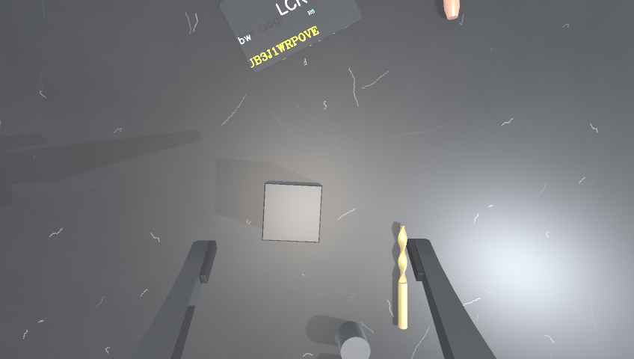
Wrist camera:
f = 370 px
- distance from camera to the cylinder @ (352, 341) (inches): 9.5
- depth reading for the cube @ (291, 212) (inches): 8.8
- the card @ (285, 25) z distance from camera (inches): 10.0
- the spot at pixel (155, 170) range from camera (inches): 10.0
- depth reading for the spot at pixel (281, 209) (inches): 8.8
